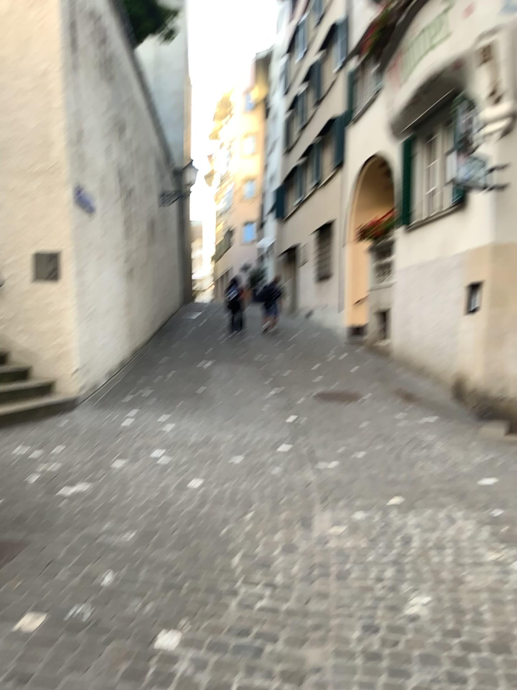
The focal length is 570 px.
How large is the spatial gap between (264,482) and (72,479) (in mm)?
1408

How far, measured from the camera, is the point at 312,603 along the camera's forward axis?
2.63m

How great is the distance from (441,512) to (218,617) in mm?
1881

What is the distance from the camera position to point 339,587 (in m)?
2.80

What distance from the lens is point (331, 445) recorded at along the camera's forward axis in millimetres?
4934

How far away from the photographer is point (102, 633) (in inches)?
90.5

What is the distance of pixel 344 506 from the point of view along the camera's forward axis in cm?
384

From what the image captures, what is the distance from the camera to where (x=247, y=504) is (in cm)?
382

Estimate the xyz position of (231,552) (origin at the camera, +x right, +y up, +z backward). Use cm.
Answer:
(-14, -118, -314)

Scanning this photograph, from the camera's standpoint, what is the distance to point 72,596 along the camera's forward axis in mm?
2572

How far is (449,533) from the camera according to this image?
11.3 feet

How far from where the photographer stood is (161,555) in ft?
9.94

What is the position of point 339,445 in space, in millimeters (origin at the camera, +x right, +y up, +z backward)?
(705, -924, -4926)

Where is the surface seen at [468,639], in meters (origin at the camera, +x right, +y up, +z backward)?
(0.87, -1.24, -2.35)

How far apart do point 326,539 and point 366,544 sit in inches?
9.2

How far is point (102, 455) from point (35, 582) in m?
2.25
